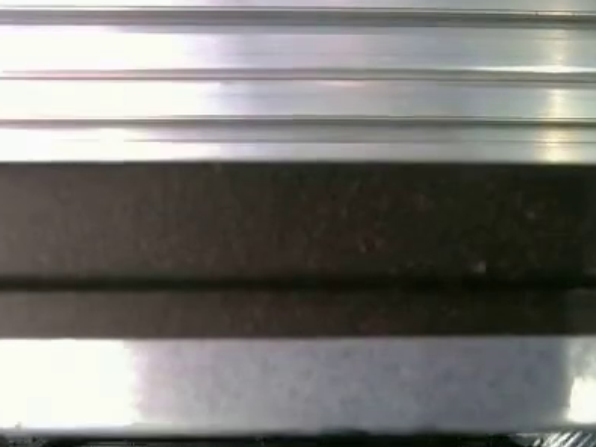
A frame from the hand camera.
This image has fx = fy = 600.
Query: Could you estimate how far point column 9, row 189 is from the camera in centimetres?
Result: 4.2
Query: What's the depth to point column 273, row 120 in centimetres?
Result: 22.1
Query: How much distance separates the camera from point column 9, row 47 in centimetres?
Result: 23.1
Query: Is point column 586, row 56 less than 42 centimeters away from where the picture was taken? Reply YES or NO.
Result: YES
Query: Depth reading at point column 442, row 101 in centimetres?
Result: 21.6
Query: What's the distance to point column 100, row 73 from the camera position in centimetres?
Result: 22.7
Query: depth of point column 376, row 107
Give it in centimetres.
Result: 21.8
